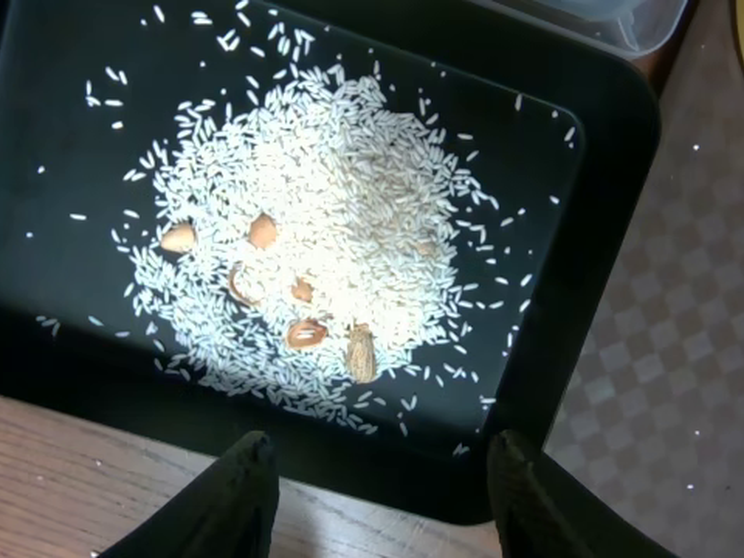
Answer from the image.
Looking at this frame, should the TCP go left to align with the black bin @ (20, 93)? Yes
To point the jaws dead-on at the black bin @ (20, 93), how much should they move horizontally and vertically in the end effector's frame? The gripper should go 5.9 inches left and 2.0 inches up.
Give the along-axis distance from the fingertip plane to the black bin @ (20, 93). 5.9 inches more.
